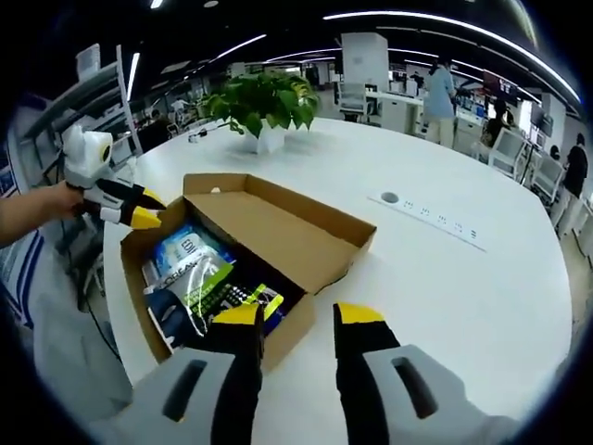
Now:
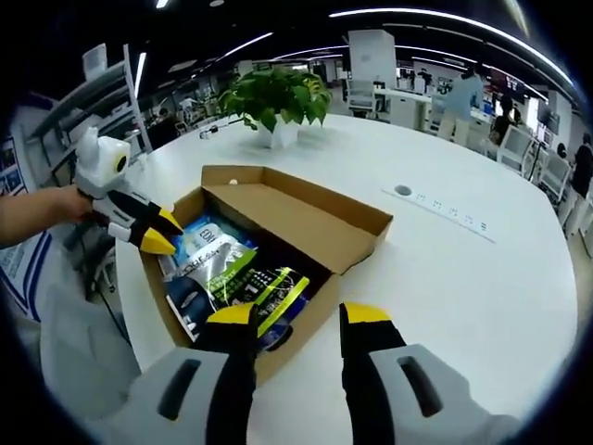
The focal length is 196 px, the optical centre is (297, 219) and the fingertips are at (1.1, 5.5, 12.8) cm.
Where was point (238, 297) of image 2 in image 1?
[214, 313]
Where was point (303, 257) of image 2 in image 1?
[277, 274]
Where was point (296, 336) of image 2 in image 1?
[273, 350]
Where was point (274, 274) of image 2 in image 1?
[249, 291]
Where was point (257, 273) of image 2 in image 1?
[232, 288]
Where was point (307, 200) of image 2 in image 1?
[289, 209]
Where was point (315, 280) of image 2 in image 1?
[288, 298]
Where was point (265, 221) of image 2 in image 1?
[242, 234]
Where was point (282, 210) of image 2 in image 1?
[261, 222]
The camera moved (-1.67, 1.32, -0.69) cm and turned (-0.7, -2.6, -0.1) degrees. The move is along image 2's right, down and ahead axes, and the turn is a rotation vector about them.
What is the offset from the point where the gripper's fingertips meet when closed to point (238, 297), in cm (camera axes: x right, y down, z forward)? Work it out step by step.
In image 1: (214, 313)
Lens distortion: too large to triangulate
Depth by eye: about 17.8 cm
Right of the camera: about -5.9 cm
Down from the camera: about 7.9 cm
From the fingertips = (right, down, depth) - fingertips = (-5.9, 7.9, 17.8) - (1.1, 5.5, 12.8) = (-7.0, 2.4, 5.0) cm
Between the fingers? no
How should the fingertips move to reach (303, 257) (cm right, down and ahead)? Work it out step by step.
In image 1: (277, 274)
Lens distortion: small
Corrected for the turn = (277, 274) rotated by (0.7, 2.6, 0.1) degrees = (286, 271)
Disparity in x = 286 - 303 = -17 px
Pixels from centre = 286 - 297 = -11 px
Depth = (focal length * move right - pixels from centre * move ahead) / disparity = (196 * (-1.67) - (-11) * (-0.69)) / (-17) = (-327.32 - 7.59) / (-17) = -334.91 / (-17) = 19.7 cm
Right of the camera = (x - centre x) * depth / focal length = (303 - 297) * 19.7 / 196 = 0.6 cm
Down from the camera = (y - centre y) * depth / focal length = (257 - 219) * 19.7 / 196 = 3.8 cm
From the fingertips = (right, down, depth) - fingertips = (0.6, 3.8, 19.7) - (1.1, 5.5, 12.8) = (-0.5, -1.7, 6.9) cm
Between the fingers? no
